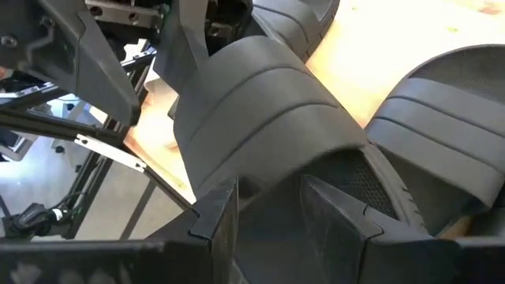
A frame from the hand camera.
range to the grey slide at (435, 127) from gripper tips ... 13.5 centimeters
